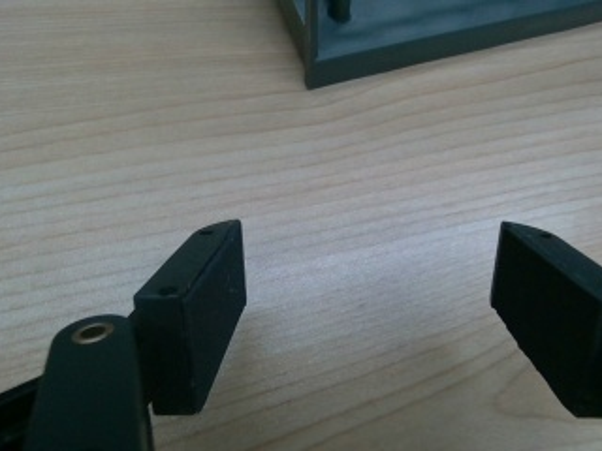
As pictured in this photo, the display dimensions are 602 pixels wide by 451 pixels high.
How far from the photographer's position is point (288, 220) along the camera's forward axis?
0.449ft

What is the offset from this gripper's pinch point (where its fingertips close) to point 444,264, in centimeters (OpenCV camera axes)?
(2.9, 0.5, 1.7)

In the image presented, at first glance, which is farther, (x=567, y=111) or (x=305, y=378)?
(x=567, y=111)

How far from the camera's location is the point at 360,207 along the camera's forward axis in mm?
140

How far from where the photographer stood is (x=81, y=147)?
14.9 centimetres

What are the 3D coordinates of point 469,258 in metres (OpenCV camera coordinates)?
(0.055, 0.011, 0.130)

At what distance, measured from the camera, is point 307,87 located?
0.17 meters

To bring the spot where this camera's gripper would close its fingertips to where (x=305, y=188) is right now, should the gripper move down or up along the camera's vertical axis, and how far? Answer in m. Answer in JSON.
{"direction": "up", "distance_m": 0.020}

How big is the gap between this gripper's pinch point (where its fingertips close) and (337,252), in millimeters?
20

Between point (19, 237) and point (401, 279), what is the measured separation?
0.12m

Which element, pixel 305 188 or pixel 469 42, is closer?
pixel 305 188

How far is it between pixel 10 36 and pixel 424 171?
0.579ft

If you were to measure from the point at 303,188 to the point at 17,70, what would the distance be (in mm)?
123

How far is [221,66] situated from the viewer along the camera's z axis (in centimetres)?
17.1

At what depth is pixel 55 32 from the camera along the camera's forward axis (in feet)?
0.58

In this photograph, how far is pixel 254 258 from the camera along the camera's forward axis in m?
0.13

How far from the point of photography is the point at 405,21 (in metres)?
0.18

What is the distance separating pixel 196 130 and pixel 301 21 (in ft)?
0.20

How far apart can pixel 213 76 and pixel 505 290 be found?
0.447 feet

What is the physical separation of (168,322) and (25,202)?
101mm

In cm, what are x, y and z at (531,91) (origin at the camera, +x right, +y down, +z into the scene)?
(10.1, -5.9, 17.1)

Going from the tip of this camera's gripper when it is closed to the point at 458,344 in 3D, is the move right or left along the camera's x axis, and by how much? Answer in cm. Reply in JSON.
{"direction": "right", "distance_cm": 2.8}

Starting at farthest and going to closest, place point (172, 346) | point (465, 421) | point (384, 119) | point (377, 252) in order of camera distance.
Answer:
point (384, 119) > point (377, 252) > point (465, 421) > point (172, 346)

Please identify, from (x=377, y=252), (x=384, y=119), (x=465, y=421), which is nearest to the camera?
(x=465, y=421)

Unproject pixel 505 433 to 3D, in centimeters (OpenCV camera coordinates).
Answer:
(5.4, 5.5, 10.4)

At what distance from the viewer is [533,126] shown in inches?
6.33

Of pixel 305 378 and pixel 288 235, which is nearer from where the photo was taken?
pixel 305 378
